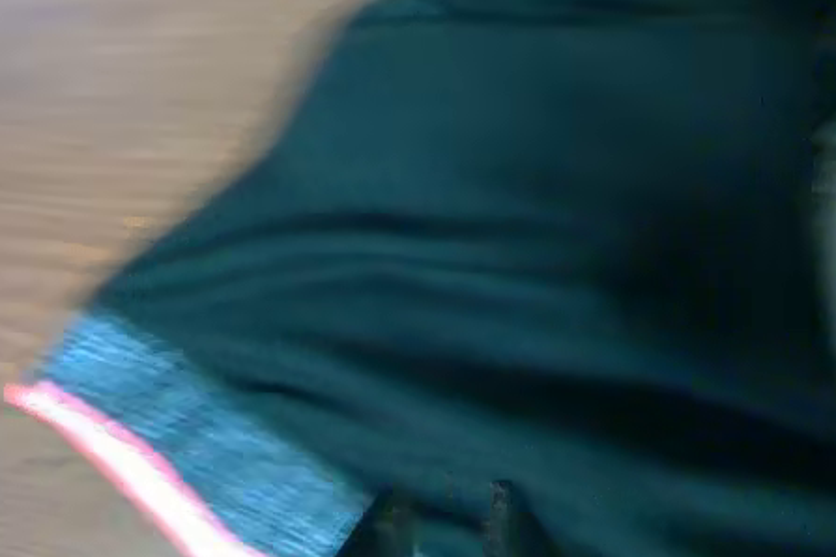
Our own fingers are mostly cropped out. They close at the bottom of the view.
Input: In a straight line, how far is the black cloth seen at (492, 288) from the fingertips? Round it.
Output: 12 cm.
